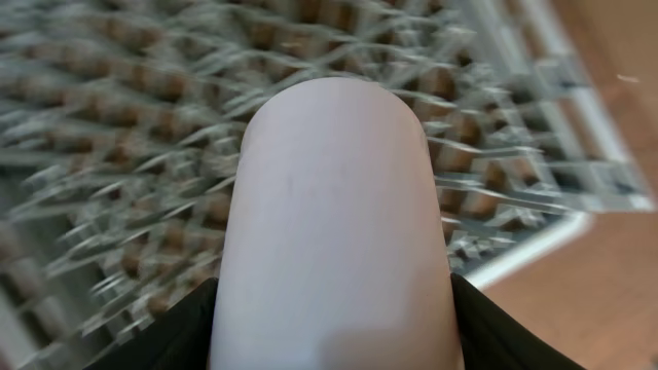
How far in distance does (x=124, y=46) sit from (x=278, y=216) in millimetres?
347

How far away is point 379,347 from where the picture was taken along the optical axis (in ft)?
0.22

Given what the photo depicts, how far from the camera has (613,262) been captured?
0.36 metres

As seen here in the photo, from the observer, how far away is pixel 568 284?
0.36 metres

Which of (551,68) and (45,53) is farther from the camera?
(45,53)

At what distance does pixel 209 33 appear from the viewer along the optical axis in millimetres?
325

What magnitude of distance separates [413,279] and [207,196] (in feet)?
0.98

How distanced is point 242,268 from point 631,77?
18.04 inches

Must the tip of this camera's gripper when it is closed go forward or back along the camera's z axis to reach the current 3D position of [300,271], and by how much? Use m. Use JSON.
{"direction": "back", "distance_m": 0.024}

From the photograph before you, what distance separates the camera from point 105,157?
33.5 cm

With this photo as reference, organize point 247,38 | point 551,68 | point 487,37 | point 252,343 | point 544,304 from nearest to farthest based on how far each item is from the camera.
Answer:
point 252,343 → point 551,68 → point 487,37 → point 247,38 → point 544,304

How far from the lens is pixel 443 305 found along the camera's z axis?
0.08m

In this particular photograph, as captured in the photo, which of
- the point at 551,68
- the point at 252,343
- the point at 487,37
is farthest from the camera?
the point at 487,37

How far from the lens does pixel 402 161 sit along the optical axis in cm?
8.9

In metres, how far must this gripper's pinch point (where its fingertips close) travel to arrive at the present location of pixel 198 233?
0.28

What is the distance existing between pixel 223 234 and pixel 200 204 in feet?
0.13

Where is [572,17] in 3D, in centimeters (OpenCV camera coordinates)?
(25.8, -17.4, 34.7)

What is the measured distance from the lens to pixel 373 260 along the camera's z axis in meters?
0.07

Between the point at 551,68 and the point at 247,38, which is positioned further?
the point at 247,38

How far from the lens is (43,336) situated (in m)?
0.28

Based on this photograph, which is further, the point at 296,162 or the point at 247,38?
the point at 247,38

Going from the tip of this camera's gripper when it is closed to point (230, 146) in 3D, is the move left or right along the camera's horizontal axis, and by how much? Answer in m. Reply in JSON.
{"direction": "left", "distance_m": 0.095}

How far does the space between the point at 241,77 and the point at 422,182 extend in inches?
11.06

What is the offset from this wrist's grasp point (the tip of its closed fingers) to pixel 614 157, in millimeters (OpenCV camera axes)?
(221, -55, 158)

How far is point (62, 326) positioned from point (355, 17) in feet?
1.29

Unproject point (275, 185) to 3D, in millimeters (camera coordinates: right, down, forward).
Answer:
(-13, 0, 83)

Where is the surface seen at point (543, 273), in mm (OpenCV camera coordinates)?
(238, 99, 362)
